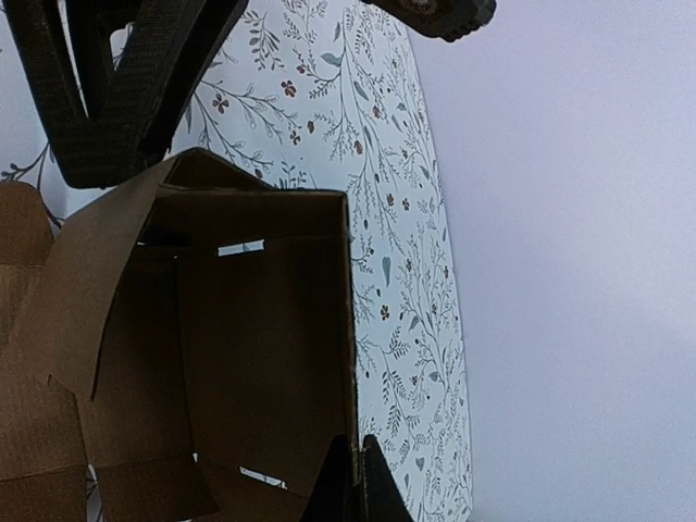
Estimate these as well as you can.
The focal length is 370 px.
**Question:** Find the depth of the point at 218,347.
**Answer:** 15.8cm.

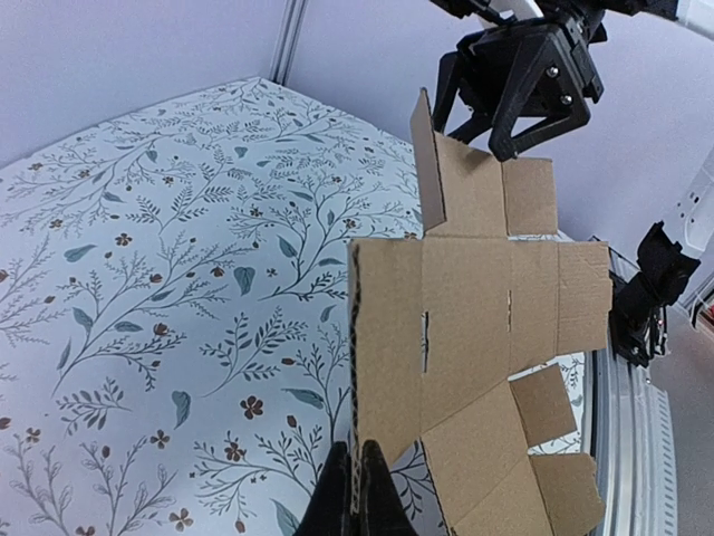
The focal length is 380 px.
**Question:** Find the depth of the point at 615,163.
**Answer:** 56.2cm.

